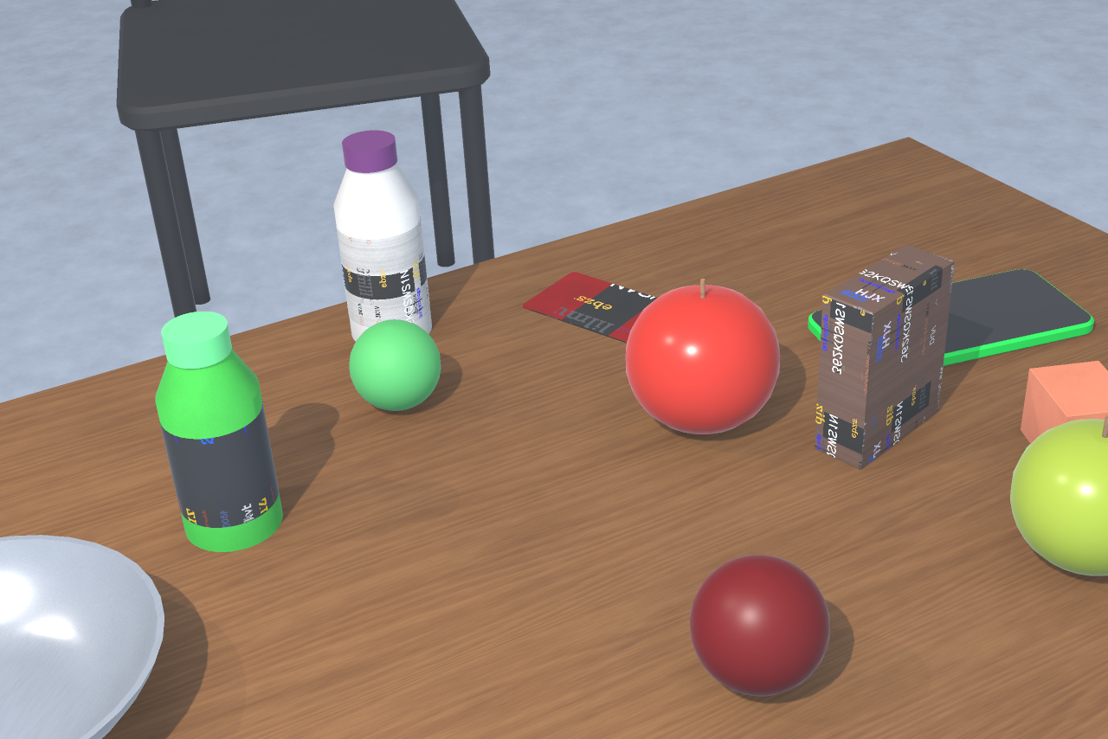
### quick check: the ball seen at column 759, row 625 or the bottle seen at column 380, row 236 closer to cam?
ball

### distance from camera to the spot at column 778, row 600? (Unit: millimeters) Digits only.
582

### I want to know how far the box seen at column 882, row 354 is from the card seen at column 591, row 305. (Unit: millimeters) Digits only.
232

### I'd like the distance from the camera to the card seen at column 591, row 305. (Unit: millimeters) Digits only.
900

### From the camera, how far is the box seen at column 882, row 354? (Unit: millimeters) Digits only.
715

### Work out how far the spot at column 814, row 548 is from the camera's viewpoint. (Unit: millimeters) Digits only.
692

